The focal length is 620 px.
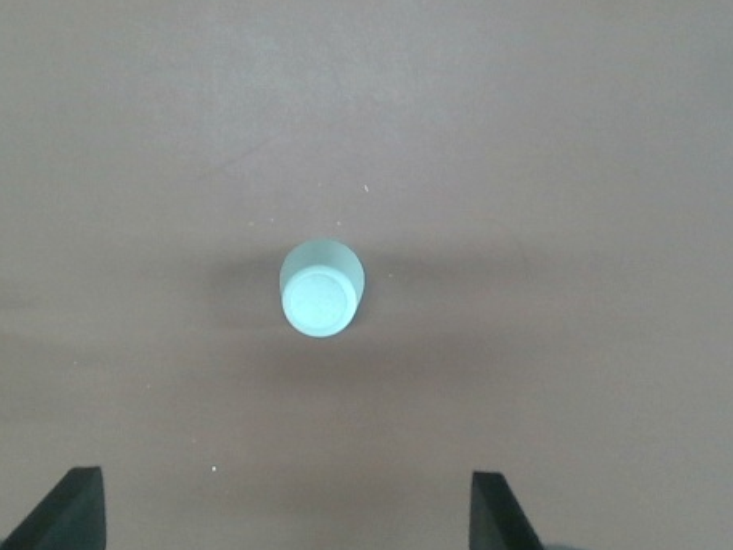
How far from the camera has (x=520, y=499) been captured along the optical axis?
1.981ft

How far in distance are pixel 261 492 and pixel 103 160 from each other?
0.34 m

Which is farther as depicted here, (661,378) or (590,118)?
(661,378)

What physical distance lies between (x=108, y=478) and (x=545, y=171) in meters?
0.49

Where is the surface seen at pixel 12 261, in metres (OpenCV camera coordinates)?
(-0.317, -0.012, 0.538)

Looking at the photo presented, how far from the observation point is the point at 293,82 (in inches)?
20.49

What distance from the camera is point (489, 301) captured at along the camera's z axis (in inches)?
22.24

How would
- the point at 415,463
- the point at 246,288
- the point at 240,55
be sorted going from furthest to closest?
the point at 415,463
the point at 246,288
the point at 240,55

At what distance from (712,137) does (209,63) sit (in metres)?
0.44

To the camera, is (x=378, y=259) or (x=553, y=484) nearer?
(x=378, y=259)

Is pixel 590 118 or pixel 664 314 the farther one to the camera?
pixel 664 314

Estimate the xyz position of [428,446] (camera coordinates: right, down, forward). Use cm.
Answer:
(5.7, 16.0, 58.9)

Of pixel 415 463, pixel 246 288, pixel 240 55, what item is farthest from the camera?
pixel 415 463

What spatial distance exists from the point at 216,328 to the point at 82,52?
0.26 metres

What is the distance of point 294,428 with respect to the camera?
1.903ft

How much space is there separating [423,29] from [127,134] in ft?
0.88

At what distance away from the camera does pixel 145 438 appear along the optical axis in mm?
575

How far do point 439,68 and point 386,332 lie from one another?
23.4 centimetres

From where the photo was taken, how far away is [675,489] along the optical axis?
60.9 centimetres

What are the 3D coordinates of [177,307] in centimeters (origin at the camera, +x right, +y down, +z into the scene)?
(-17.0, 3.0, 55.3)

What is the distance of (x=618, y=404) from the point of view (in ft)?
1.93

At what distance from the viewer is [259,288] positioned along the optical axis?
1.815 feet

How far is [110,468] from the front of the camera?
1.900ft
